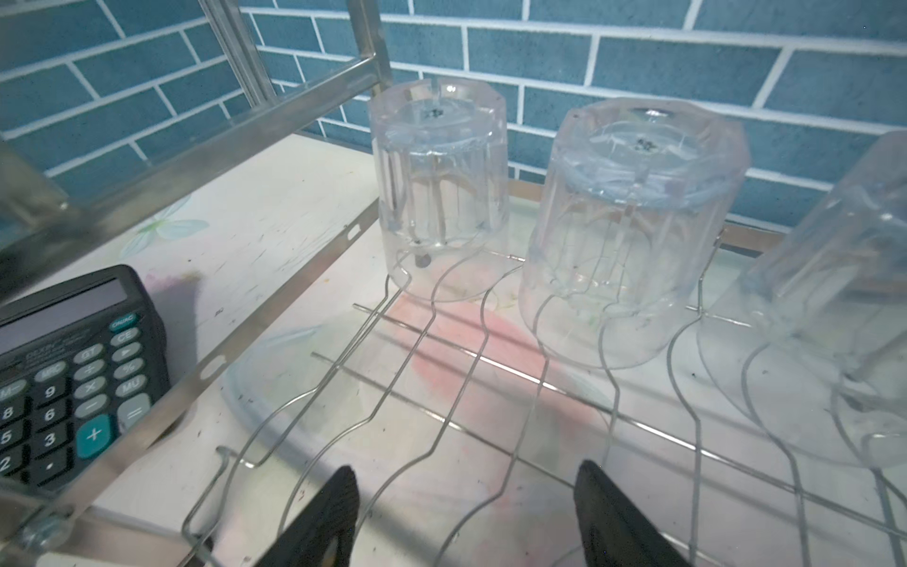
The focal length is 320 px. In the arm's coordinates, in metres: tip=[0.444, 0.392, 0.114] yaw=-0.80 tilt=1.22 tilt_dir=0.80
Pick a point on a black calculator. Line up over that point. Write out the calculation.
Black calculator: at (83, 339)
Going straight down, the gripper lands at: (471, 532)
Offset right in the image ≈ -0.251 m
Offset up in the image ≈ 0.099 m
Image right, in the arm's axes = (cos(yaw), sin(yaw)) = (cos(-0.80), sin(-0.80)) = (0.697, -0.717)
Image up, in the arm's axes = (-sin(yaw), cos(yaw)) = (0.717, 0.697)
Move = offset right · image right + offset up · image up = -0.251 · (0.697, -0.717) + 0.099 · (0.717, 0.697) = (-0.104, 0.249) m
Goal = tip + move = (0.444, 0.392) + (-0.104, 0.249) = (0.340, 0.641) m
Length of the move = √((-0.104)² + 0.249²) = 0.270 m
Lined up before moving (within 0.02 m)? 0.270 ≥ 0.02, so no
